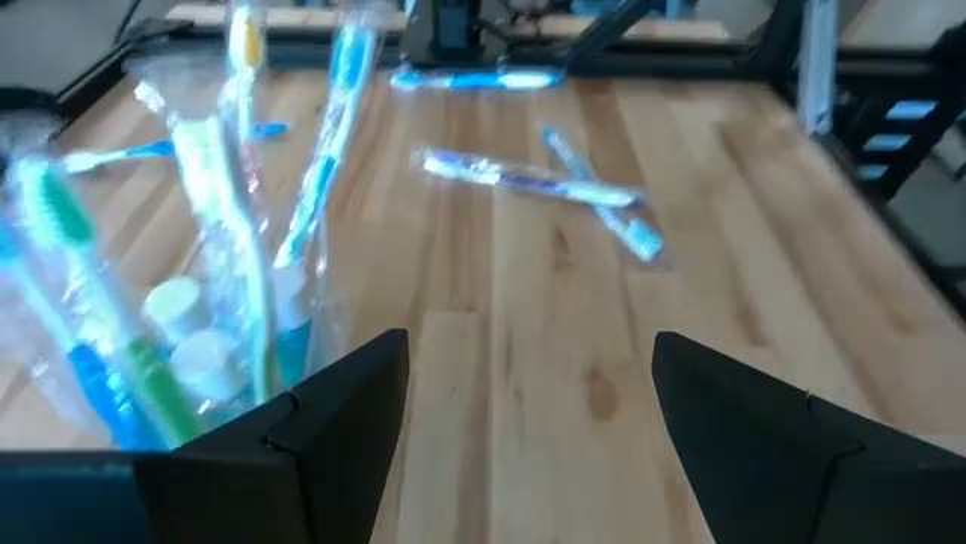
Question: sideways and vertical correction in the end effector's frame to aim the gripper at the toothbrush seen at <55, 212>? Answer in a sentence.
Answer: It's 143 mm to the left and 23 mm up.

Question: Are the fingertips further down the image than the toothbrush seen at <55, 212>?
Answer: Yes.

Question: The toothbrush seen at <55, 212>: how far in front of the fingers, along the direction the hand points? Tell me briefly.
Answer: About 49 mm.

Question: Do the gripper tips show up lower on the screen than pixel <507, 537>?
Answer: No.

